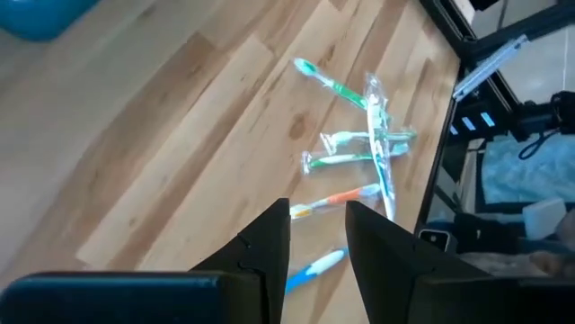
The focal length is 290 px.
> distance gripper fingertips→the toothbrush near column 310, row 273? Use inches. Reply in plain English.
The fingertips are 9.4 inches from the toothbrush near column 310, row 273.
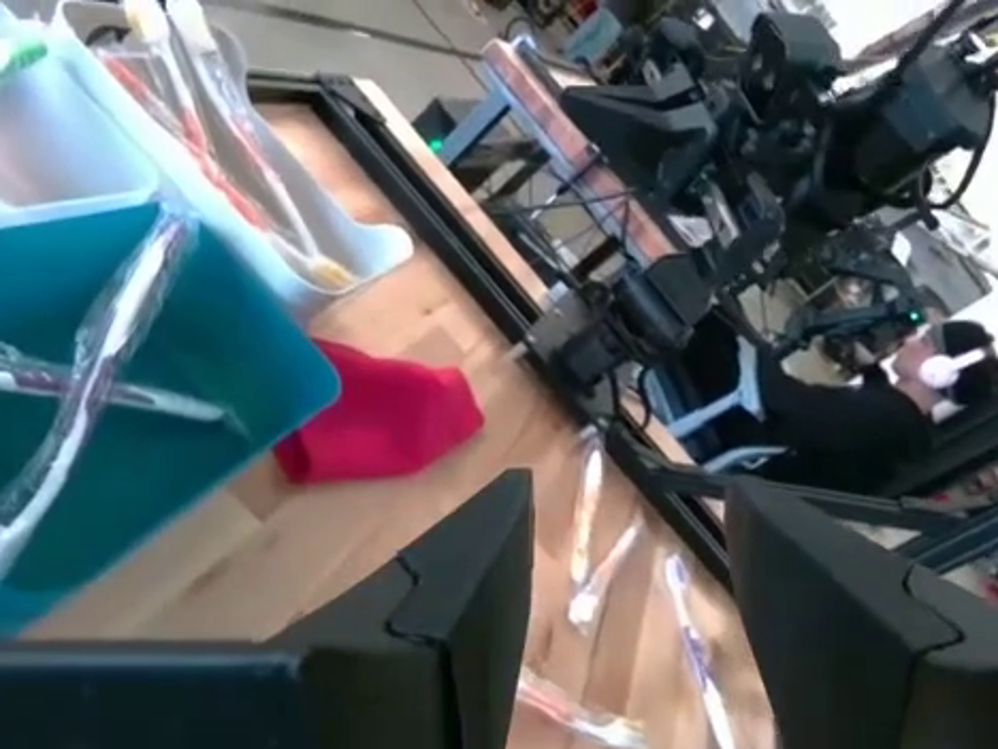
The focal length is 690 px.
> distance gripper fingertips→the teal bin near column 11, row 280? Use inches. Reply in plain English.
The fingertips are 11.4 inches from the teal bin.
